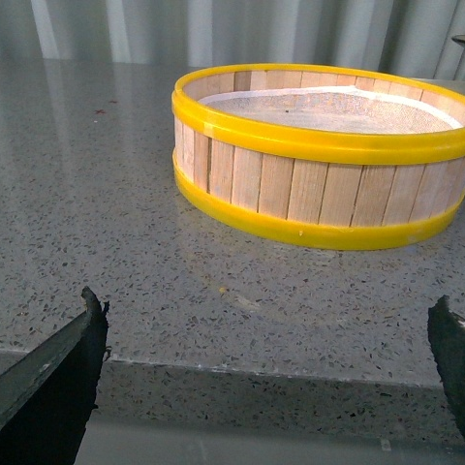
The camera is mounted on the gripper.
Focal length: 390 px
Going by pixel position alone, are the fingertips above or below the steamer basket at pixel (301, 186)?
below

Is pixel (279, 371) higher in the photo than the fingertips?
no

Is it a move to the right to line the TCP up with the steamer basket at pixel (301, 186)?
yes

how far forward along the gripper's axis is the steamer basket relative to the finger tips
about 11.7 cm

